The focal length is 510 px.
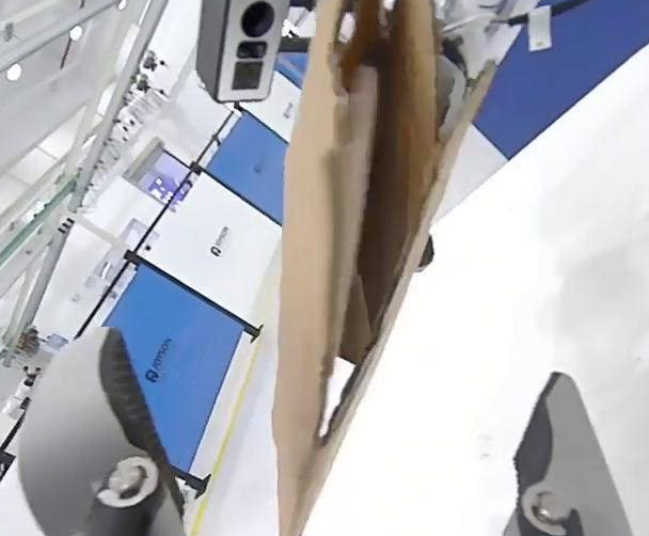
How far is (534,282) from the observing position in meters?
0.50

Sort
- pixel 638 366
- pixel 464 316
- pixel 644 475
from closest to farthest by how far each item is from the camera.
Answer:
pixel 644 475
pixel 638 366
pixel 464 316

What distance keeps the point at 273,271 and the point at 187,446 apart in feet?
6.29

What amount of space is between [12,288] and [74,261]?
32.12 inches

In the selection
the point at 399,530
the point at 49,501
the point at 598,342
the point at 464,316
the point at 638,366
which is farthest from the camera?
the point at 464,316

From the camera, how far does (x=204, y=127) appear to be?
765.9 cm

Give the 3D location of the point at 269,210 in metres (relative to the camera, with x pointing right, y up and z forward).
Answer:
(-0.526, 0.533, 5.123)

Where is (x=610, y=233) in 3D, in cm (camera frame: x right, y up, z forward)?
(24.9, 3.1, 45.2)

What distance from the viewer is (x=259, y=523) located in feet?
7.05

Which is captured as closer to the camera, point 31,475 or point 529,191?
point 31,475

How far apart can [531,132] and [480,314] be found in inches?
46.97

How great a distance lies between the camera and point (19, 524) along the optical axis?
2233mm

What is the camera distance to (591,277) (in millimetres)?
437

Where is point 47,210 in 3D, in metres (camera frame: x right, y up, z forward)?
(-3.567, 0.734, 6.801)

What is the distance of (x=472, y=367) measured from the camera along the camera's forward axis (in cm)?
49.3

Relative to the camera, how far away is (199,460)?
3.08 metres

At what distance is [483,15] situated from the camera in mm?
328

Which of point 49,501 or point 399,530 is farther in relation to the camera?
point 399,530

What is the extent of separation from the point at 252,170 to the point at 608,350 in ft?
16.95

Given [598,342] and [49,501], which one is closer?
[49,501]

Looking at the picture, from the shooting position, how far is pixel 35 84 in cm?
682.6

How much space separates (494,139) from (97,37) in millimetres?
7261

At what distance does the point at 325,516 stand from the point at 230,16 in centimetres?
48.2
